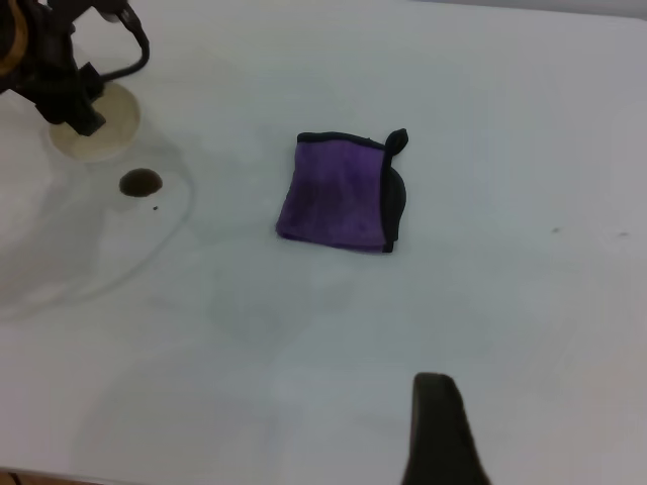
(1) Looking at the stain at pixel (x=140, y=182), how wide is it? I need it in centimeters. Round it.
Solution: Approximately 4 cm
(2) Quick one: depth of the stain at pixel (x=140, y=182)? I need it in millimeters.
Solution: Approximately 595 mm
